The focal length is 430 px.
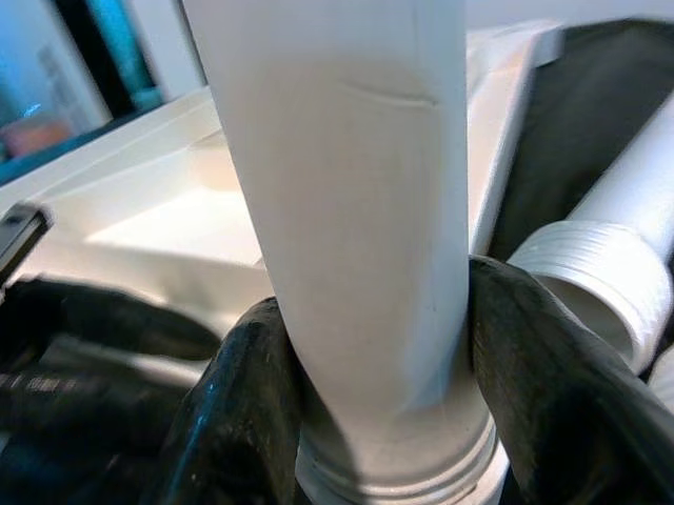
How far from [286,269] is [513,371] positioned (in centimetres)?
3.8

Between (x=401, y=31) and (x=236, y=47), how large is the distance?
0.070 ft

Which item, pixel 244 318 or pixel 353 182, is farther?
pixel 244 318

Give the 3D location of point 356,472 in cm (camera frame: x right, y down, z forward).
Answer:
(0.4, 4.4, 8.3)

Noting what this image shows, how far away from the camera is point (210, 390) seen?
6.2cm

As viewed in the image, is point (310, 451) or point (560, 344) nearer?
point (560, 344)

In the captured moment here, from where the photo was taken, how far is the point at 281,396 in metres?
0.069

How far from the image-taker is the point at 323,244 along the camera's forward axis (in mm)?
61

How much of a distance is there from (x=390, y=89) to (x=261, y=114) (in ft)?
0.057

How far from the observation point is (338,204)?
0.058m

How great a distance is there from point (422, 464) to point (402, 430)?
0.033ft

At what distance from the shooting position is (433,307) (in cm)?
6.7

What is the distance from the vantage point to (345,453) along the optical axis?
8.2cm

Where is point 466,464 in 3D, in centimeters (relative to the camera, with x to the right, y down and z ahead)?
(2.5, 4.2, 8.3)

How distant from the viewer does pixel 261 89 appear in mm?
56

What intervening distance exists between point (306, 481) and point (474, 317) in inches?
1.97

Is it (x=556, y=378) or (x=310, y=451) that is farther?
(x=310, y=451)

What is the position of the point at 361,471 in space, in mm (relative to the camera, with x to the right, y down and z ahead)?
(5, 43, 82)

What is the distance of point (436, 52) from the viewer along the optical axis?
55 millimetres

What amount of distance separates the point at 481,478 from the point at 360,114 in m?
0.076

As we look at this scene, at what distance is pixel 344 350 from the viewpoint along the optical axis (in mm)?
69
